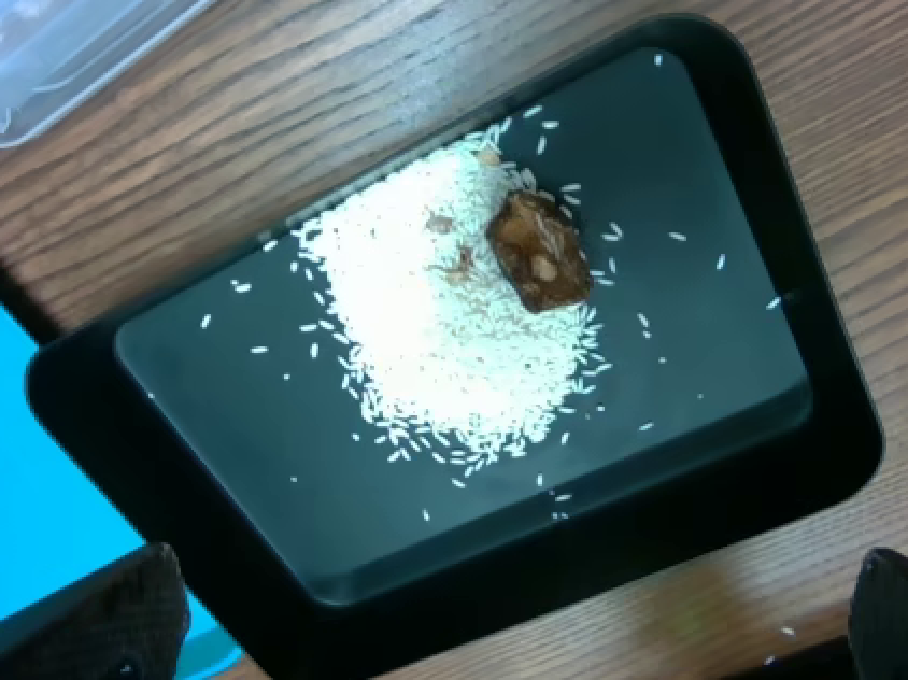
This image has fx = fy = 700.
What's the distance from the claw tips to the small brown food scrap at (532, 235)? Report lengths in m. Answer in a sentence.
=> From the end effector fingertips to the small brown food scrap at (532, 235) it is 0.161 m.
